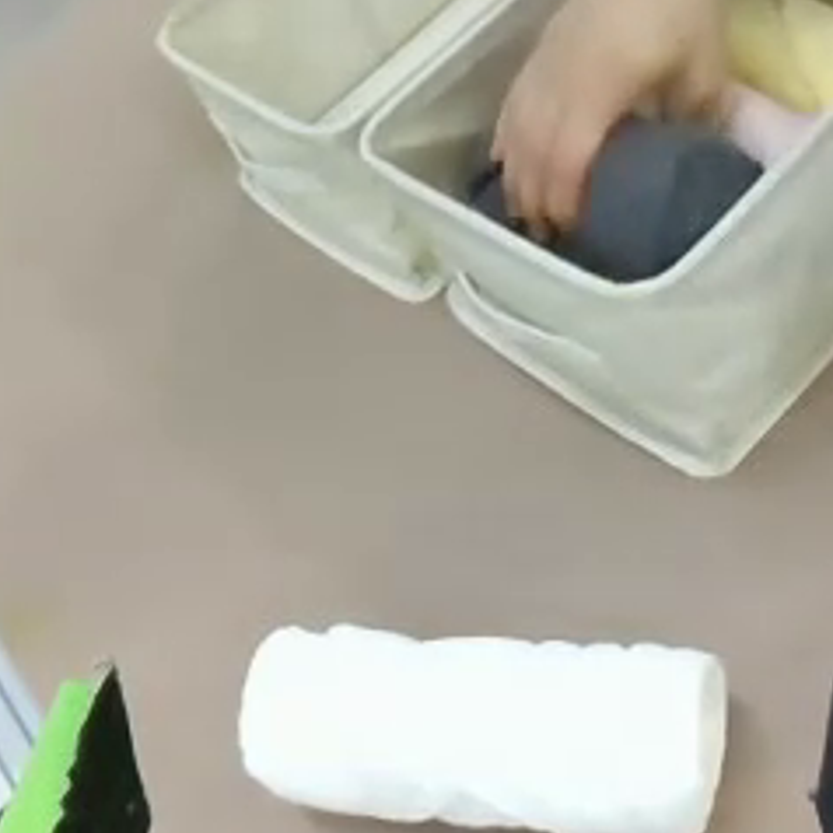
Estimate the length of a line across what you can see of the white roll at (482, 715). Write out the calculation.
True span ~ 8.2 cm
Opposite edges: (473, 828), (489, 637)
Apparent span = sqrt((489 - 473)**2 + (828 - 637)**2) = 192 px
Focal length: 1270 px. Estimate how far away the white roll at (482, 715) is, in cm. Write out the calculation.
Distance from the camera = focal length * true span / apparent span = 1270 * 8.2 / 192 = 54.2 cm
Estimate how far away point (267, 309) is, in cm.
80.5
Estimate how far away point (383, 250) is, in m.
0.745
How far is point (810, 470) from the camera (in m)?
0.599
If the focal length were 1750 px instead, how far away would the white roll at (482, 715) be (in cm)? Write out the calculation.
Distance from the camera = focal length * true span / apparent span = 1750 * 8.2 / 192 = 74.7 cm
